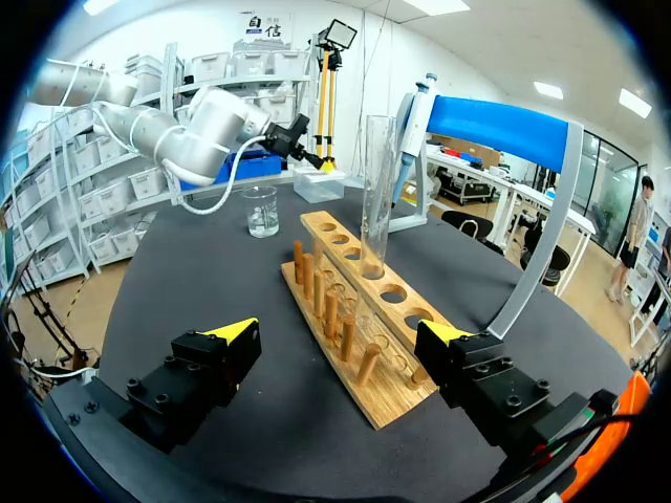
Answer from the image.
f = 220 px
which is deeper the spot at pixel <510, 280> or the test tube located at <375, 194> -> The spot at pixel <510, 280>.
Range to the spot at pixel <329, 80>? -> 178.0 centimetres.
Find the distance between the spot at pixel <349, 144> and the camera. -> 244.7 centimetres.
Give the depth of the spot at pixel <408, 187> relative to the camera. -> 219.1 centimetres.
